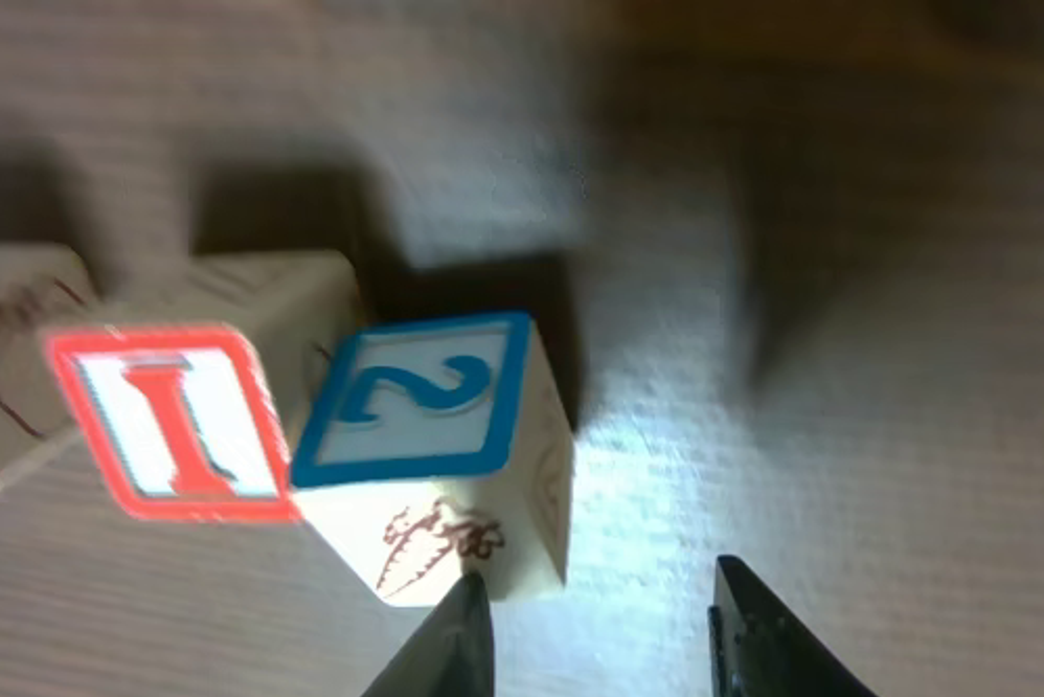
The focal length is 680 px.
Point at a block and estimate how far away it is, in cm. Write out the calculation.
Location: (187, 365)
Endpoints: (96, 458), (331, 349)
Span in pixels = sqrt((331 - 96)^2 + (458 - 349)^2) = 259 px
Physical span ≈ 3.5 cm
Distance = focal length * physical span / span in pixels = 680 * 3.5 / 259 = 9.2 cm
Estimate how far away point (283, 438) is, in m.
0.09
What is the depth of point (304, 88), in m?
0.10
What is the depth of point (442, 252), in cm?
10.5
